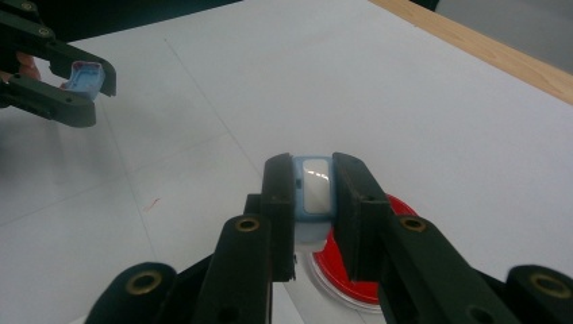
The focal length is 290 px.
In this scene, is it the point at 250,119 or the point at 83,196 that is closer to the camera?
the point at 83,196

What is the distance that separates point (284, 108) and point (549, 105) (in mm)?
260

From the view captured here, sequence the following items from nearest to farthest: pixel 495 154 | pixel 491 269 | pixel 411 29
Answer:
pixel 491 269 < pixel 495 154 < pixel 411 29

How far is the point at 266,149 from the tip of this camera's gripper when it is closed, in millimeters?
144

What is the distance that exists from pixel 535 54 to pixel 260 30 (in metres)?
1.52

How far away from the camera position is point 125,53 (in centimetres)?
34.9

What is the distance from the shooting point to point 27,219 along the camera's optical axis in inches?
8.31

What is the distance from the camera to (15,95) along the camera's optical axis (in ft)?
0.52

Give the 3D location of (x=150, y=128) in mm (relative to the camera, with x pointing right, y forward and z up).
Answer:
(-124, 269, 30)

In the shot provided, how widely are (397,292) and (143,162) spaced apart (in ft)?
0.76

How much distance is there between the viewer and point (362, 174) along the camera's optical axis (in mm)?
88

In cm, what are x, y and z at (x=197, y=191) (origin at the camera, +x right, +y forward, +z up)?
(-6.8, 22.6, -2.3)

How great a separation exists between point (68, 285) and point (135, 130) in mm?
137

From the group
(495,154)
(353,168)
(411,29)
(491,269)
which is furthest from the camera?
(411,29)

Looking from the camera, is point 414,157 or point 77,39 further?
point 77,39

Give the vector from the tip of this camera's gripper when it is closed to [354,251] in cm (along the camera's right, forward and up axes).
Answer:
(0.9, -3.5, -1.7)

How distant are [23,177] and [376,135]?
0.969 feet

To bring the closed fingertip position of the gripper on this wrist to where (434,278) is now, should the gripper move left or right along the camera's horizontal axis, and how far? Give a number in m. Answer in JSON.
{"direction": "right", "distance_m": 0.018}

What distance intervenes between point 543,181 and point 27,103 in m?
0.36

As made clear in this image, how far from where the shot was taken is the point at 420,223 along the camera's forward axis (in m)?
0.07

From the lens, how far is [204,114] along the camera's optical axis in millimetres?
282

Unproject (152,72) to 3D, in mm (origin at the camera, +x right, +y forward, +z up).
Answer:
(-149, 325, 99)

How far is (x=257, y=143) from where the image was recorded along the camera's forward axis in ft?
0.84

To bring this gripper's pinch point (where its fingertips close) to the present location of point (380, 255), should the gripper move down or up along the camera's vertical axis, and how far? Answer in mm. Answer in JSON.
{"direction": "down", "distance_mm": 18}

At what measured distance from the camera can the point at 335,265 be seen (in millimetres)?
176

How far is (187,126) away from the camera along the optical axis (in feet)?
0.89

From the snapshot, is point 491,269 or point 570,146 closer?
point 491,269
